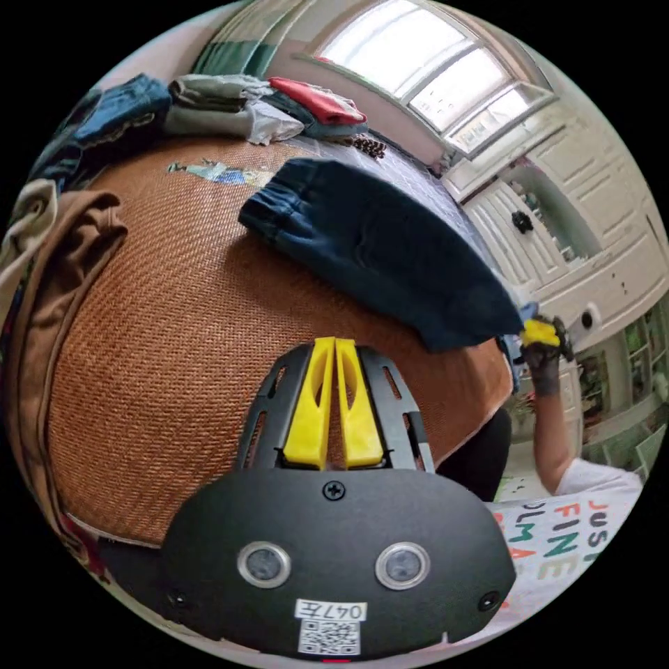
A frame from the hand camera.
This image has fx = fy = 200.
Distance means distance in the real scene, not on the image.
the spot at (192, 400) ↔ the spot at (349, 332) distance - 181 millimeters.
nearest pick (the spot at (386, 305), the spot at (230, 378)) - The spot at (230, 378).
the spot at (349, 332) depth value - 240 millimeters.
